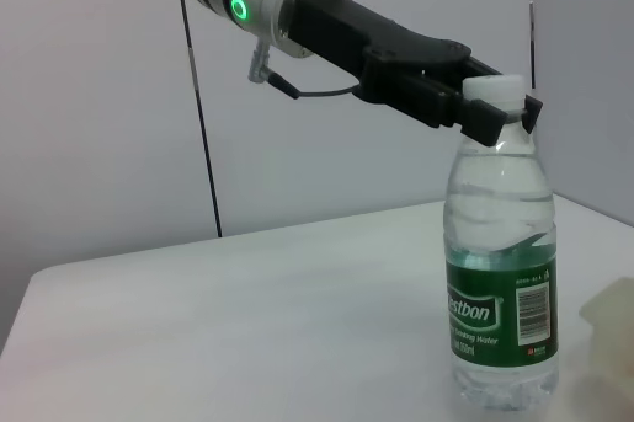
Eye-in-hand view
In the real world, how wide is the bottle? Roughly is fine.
6 cm

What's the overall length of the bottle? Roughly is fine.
19 cm

